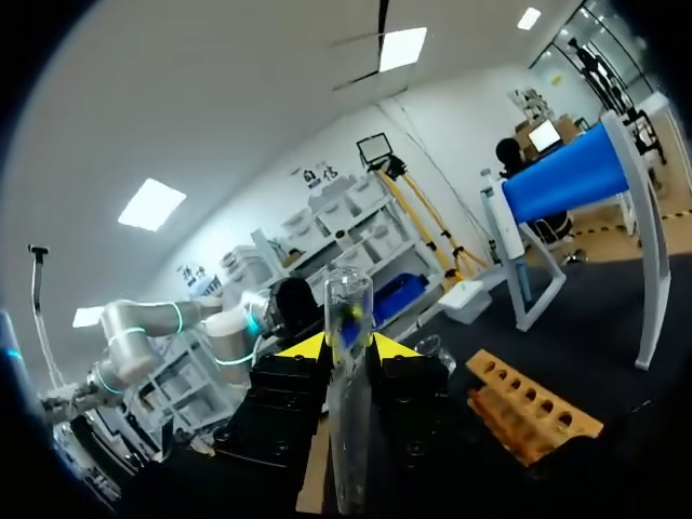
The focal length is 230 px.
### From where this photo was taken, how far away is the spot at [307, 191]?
roughly 2.47 m

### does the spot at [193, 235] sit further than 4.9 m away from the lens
no

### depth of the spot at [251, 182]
roughly 2.50 m

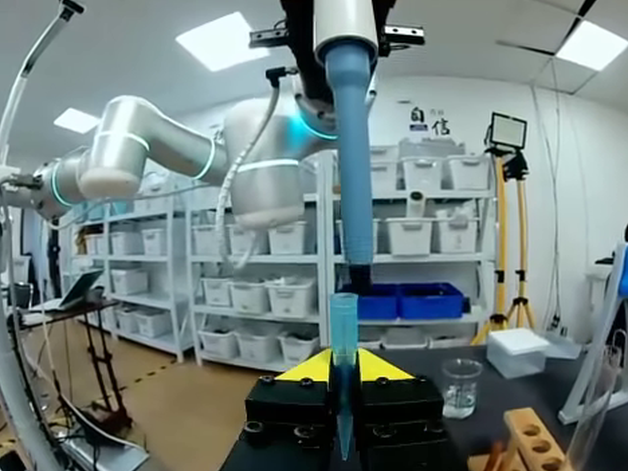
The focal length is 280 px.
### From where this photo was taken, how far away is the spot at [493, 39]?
roughly 1.50 m

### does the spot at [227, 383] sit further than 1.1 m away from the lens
yes

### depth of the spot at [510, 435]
roughly 0.25 m

